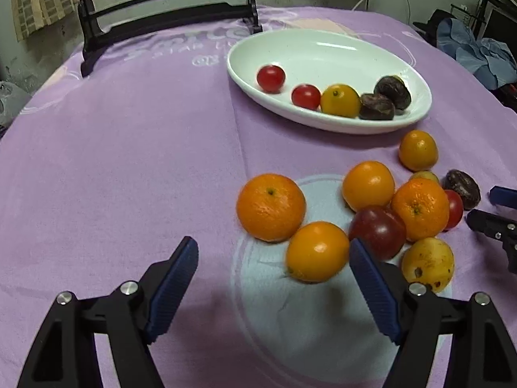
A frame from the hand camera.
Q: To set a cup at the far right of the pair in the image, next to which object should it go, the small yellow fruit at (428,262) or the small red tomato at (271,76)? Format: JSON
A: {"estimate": "the small yellow fruit"}
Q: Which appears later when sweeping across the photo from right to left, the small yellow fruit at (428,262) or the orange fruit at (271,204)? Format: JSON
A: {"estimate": "the orange fruit"}
